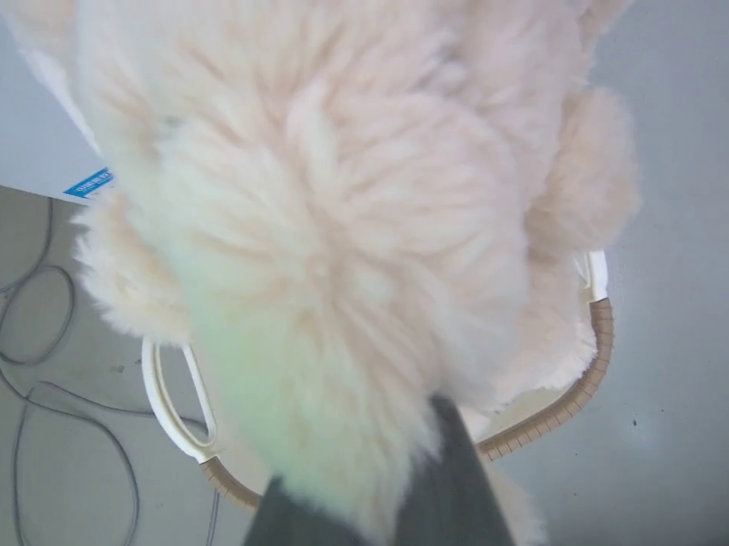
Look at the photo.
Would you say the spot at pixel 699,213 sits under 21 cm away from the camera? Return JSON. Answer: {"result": false}
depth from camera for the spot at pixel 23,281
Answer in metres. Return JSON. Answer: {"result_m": 0.545}
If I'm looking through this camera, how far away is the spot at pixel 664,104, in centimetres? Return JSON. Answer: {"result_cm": 35.8}
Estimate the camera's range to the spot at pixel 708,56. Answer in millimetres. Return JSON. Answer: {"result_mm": 350}
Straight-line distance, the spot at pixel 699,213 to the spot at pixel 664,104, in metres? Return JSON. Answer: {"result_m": 0.121}
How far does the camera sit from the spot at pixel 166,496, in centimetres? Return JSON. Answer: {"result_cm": 45.0}
